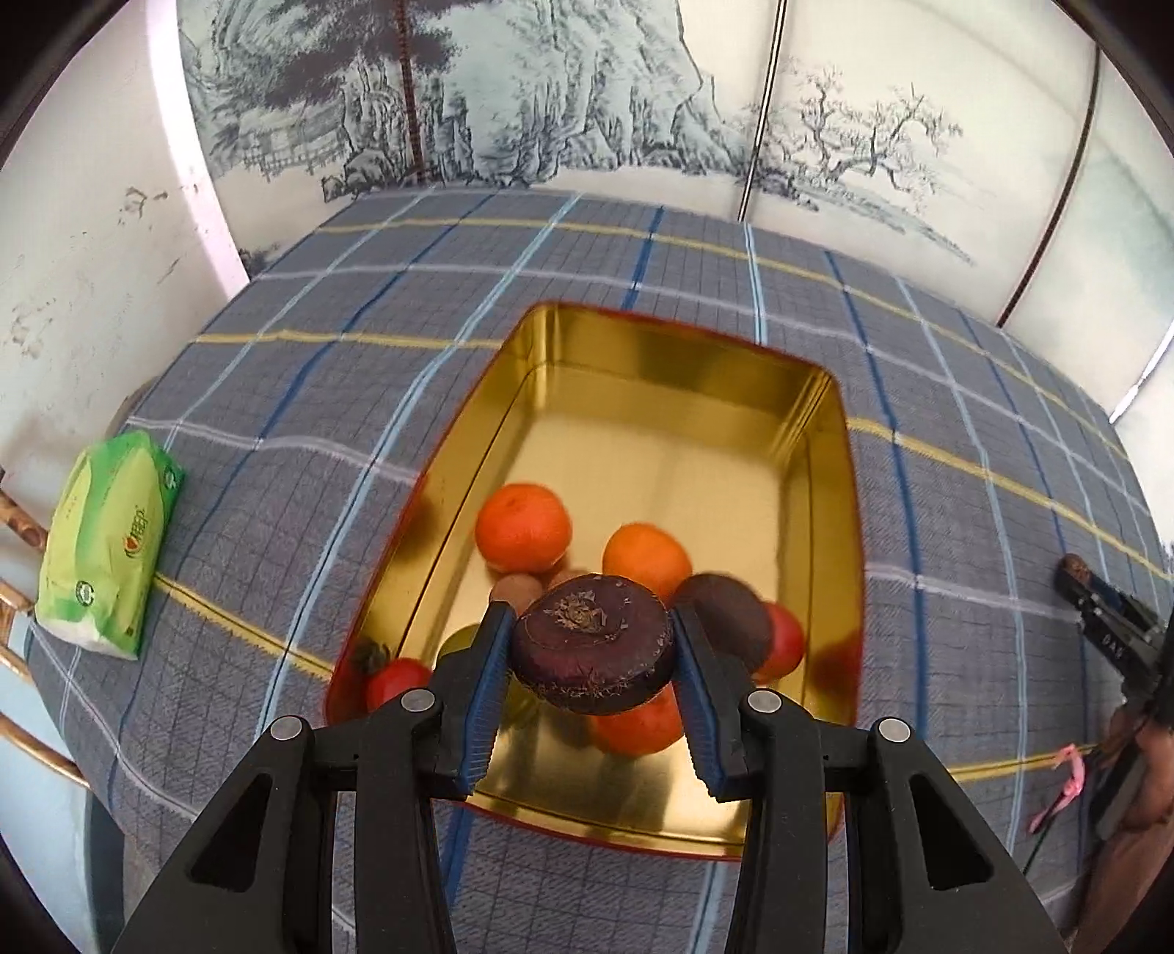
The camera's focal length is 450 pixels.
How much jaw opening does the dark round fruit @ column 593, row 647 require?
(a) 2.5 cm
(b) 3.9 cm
b
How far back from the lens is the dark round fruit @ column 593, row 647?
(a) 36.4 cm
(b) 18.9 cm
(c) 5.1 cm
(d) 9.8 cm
d
